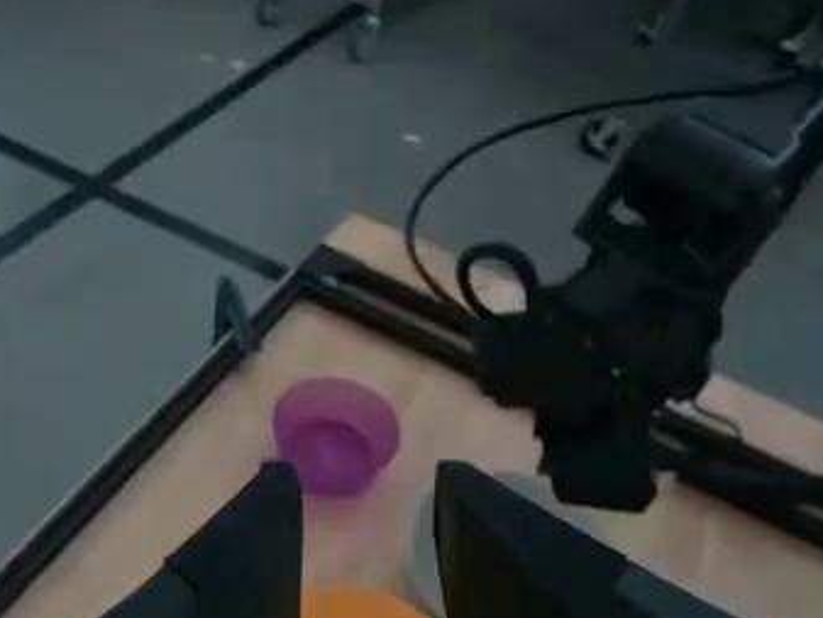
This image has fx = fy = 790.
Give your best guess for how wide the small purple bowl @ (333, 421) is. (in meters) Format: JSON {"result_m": 0.118}
